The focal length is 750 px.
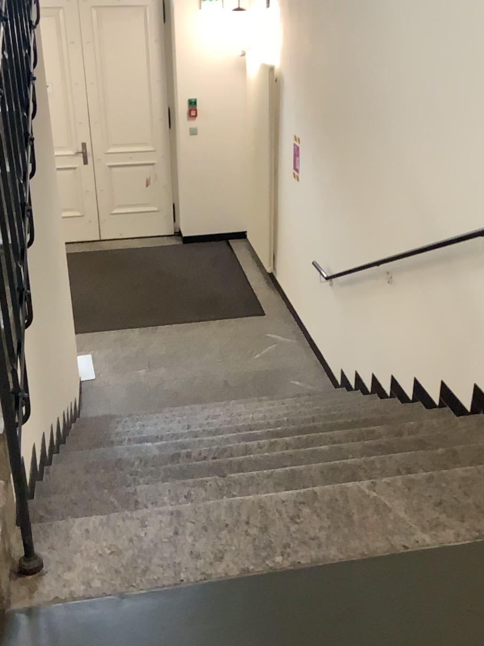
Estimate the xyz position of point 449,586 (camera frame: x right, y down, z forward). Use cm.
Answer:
(52, 65, 192)

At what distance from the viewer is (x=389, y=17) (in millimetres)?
3922

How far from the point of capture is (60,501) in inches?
94.5

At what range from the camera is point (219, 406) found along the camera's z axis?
441 centimetres

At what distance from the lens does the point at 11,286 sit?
5.32ft

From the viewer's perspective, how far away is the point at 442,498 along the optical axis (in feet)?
7.22

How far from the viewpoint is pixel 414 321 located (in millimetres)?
4099

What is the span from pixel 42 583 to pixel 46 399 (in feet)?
5.21

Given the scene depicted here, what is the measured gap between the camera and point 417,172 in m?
3.81

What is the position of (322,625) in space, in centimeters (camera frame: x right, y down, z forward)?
(19, 71, 181)

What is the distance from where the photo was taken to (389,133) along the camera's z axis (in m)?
4.10

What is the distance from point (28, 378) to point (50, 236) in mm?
894

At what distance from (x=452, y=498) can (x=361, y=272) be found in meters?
2.70

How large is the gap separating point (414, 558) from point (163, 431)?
1.94 meters

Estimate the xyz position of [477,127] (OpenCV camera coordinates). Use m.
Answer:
(1.01, -0.84, 3.15)

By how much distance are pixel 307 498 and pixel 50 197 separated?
8.44 ft

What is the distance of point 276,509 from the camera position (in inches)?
86.2

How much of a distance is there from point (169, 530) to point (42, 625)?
43 centimetres
